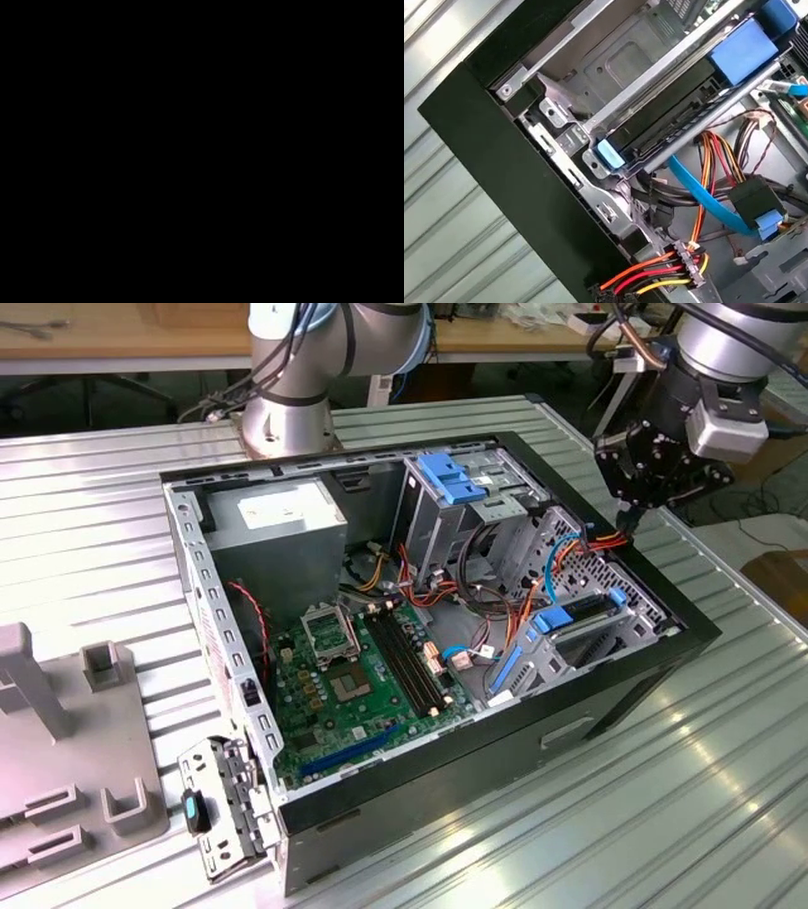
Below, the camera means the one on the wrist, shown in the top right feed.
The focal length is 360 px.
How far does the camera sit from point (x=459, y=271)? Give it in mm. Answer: 369
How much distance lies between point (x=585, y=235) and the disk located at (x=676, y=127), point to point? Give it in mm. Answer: 74
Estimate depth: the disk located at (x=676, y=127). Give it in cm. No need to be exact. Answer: 19
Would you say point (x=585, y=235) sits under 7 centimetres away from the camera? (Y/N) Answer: N
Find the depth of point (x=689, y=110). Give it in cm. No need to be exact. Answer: 19
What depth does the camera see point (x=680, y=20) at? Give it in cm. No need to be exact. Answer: 31
